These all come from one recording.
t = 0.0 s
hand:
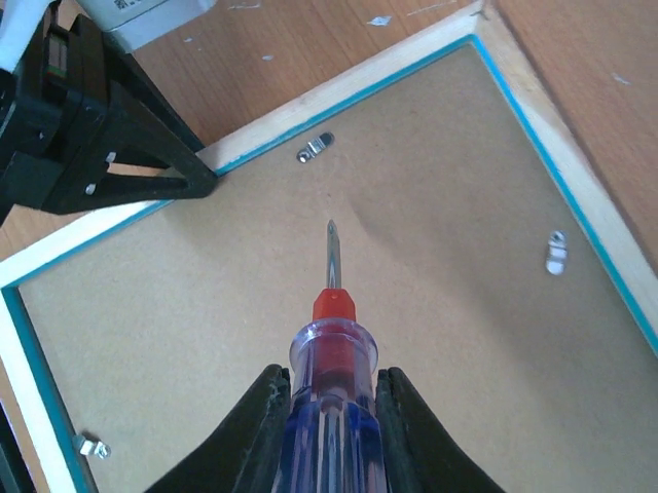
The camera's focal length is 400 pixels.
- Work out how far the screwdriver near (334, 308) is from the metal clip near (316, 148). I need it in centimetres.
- 12.8 centimetres.
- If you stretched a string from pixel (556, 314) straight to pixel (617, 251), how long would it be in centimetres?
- 4.4 centimetres.
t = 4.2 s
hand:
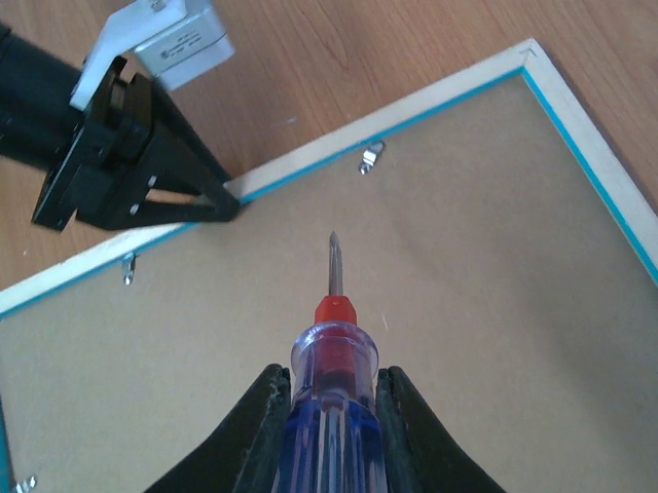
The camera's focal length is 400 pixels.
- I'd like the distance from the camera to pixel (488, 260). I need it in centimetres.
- 23.5 centimetres.
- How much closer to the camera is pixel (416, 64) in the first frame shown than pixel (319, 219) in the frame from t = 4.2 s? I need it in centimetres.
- 4.0 centimetres.
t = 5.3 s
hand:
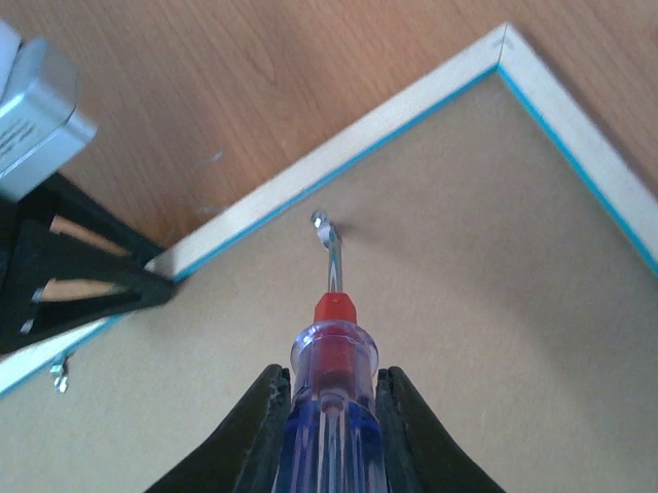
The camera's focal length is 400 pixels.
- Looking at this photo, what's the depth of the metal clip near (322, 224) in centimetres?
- 21.0 centimetres.
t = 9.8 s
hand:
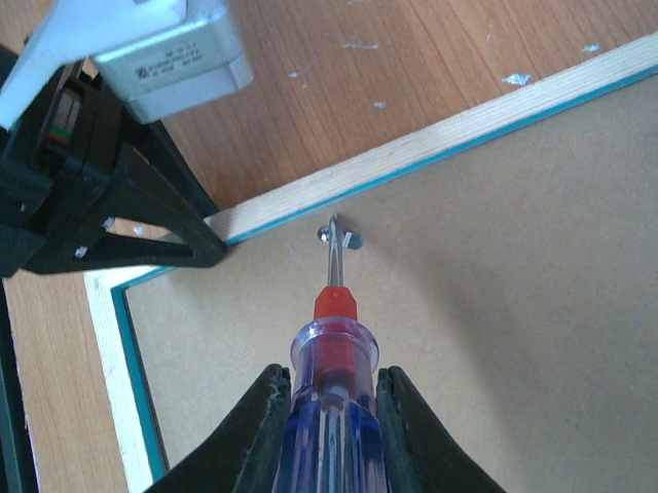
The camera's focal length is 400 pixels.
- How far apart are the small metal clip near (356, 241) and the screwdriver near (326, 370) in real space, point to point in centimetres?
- 11.2 centimetres.
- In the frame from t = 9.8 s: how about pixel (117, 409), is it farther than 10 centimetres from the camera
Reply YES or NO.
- YES.
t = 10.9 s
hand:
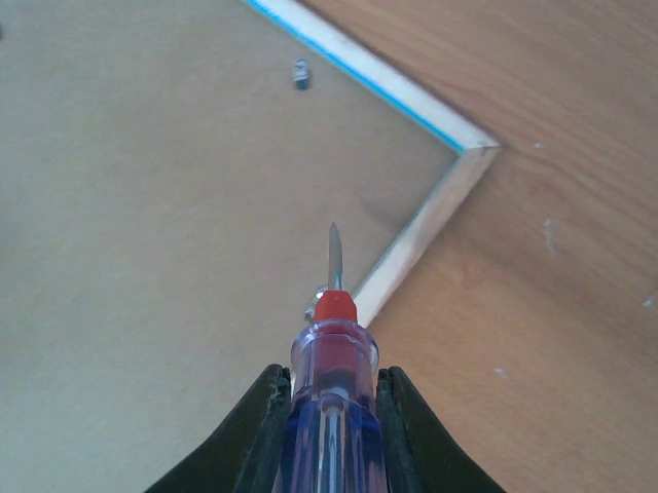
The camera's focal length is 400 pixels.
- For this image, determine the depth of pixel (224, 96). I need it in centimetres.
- 25.5 centimetres.
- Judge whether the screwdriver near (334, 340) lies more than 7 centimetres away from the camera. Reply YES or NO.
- YES.
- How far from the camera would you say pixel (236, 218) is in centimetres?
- 24.1 centimetres.
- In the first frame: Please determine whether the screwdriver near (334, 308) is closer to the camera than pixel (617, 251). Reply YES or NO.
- YES.
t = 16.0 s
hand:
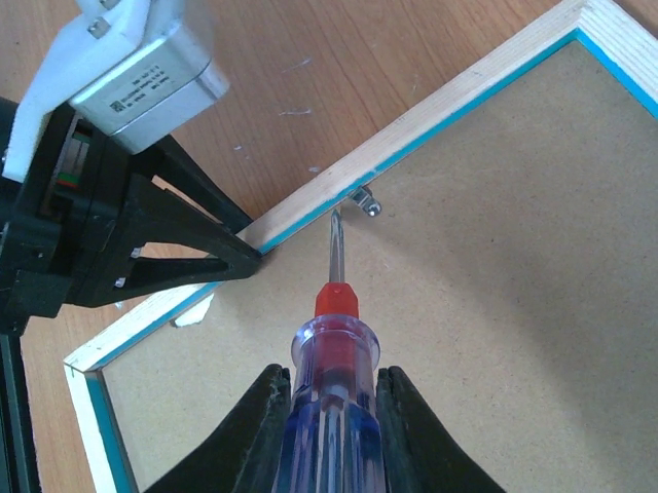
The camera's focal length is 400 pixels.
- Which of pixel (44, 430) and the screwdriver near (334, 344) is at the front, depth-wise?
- The screwdriver near (334, 344).
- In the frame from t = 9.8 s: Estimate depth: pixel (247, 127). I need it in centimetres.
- 23.0 centimetres.
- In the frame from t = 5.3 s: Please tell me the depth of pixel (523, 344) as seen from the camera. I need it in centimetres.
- 18.5 centimetres.
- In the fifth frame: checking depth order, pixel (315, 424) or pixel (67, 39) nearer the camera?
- Pixel (315, 424).
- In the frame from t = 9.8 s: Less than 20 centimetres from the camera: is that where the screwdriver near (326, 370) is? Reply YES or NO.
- YES.
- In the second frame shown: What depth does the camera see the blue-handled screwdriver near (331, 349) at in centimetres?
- 10.0 centimetres.
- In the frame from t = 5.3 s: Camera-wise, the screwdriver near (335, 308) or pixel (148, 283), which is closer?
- The screwdriver near (335, 308).
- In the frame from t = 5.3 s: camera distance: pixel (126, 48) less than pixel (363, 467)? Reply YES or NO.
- NO.
